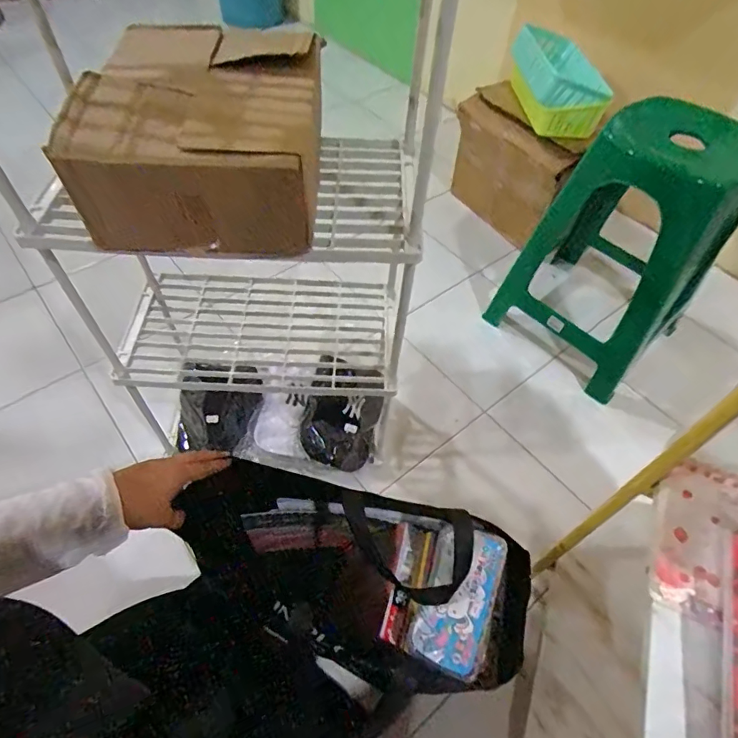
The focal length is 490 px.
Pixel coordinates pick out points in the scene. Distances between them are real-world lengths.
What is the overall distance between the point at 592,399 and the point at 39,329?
4.173 ft

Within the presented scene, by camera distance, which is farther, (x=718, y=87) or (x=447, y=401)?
(x=718, y=87)

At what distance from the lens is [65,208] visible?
20.48 inches

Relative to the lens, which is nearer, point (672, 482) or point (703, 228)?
point (672, 482)

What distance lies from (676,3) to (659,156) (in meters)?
1.059

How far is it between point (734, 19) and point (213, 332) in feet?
5.876

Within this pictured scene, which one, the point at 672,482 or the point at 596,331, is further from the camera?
the point at 596,331

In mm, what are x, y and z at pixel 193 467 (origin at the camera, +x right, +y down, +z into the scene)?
(-193, 109, 534)

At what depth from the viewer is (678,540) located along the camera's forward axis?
43.1cm

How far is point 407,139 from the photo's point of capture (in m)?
0.589

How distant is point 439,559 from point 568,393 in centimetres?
63.1

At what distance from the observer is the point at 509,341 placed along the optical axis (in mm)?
1152

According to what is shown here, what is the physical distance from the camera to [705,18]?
1.491m

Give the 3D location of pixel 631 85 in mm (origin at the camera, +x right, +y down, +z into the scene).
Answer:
(920, -995, 1703)

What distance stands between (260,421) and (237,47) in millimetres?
593

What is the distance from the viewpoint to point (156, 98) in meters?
0.439

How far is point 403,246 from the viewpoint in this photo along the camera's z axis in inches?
19.93

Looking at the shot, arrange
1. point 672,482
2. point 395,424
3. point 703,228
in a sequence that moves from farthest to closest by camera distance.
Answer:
point 395,424 → point 703,228 → point 672,482

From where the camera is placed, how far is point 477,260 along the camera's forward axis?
4.466ft

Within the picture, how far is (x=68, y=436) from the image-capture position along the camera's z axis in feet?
3.146

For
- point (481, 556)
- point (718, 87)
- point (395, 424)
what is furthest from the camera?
point (718, 87)

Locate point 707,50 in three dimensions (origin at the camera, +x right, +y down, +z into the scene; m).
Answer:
(1.057, -0.996, 1.518)

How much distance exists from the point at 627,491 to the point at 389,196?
41.0 centimetres
